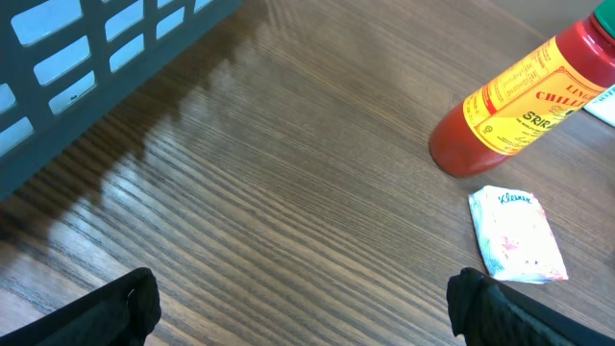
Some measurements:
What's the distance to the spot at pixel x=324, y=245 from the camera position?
21.5 cm
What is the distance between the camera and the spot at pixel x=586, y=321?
26.0 cm
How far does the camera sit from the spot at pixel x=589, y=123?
42.3 cm
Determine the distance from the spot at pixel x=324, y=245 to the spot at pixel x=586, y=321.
23.9 cm
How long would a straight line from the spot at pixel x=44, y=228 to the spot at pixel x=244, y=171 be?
11.6 cm
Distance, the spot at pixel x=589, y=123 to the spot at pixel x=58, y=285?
59.1 cm
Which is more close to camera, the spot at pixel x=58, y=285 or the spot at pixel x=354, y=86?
The spot at pixel x=58, y=285
